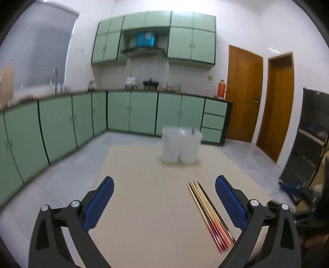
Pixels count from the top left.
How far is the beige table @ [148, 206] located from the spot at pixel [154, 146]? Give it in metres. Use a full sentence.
Taking depth into account, the beige table @ [148, 206] and the spot at pixel [154, 146] are 0.36 metres apart.
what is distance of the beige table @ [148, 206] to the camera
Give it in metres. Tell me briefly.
The beige table @ [148, 206] is at a depth of 0.29 metres.
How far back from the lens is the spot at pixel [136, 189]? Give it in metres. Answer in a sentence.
The distance between the camera and the spot at pixel [136, 189] comes out to 0.34 metres.
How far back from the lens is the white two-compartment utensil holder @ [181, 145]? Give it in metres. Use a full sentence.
The white two-compartment utensil holder @ [181, 145] sits 0.47 metres from the camera.
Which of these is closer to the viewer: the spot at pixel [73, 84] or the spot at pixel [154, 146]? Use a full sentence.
Of the two, the spot at pixel [73, 84] and the spot at pixel [154, 146], the one nearest the camera is the spot at pixel [154, 146].
